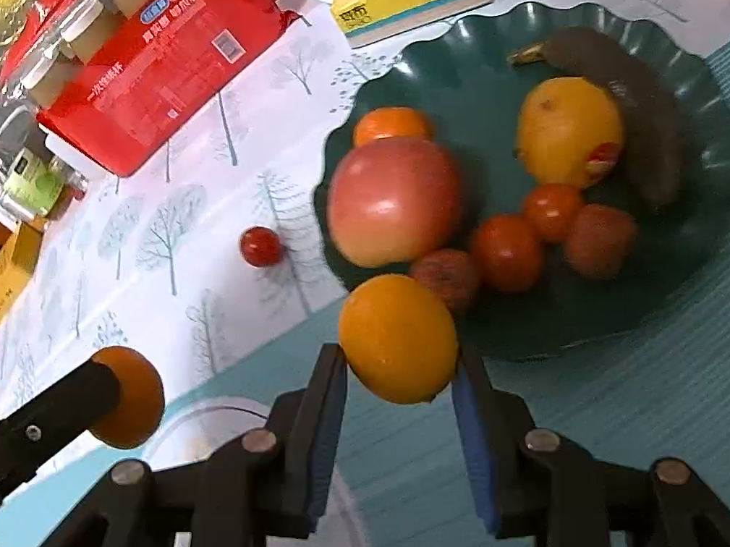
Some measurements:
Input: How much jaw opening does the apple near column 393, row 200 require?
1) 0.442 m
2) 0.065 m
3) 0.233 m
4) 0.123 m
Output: 2)
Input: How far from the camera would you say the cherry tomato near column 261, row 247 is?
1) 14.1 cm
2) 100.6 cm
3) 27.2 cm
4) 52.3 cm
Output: 3)
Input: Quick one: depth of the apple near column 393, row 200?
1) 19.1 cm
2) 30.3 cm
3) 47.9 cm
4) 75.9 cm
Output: 1)
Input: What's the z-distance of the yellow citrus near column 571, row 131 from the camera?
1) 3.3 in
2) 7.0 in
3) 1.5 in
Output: 2)
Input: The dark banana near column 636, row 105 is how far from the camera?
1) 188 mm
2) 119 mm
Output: 1)
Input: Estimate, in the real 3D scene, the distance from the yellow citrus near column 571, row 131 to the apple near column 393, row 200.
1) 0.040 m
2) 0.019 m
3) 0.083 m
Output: 3)
